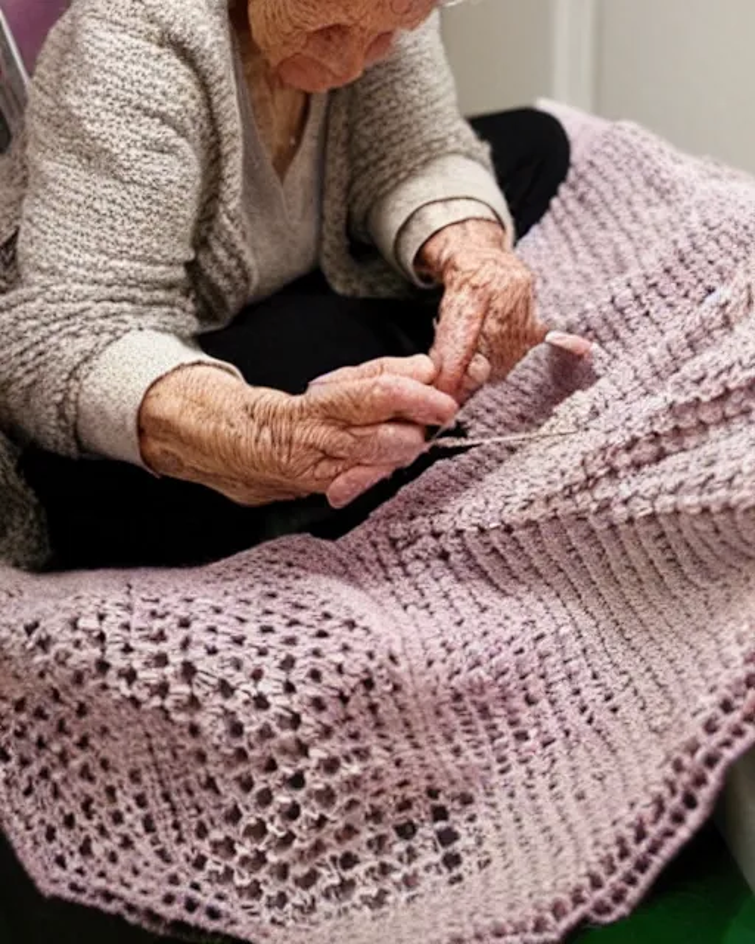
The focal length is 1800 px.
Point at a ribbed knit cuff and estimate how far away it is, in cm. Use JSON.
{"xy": [129, 390], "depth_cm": 96.4}
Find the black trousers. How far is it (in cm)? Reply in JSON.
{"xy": [275, 362], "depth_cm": 105.5}
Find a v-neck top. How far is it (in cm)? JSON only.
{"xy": [280, 199], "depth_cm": 111.0}
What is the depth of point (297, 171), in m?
1.121
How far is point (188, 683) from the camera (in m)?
0.898
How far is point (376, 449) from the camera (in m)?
0.931
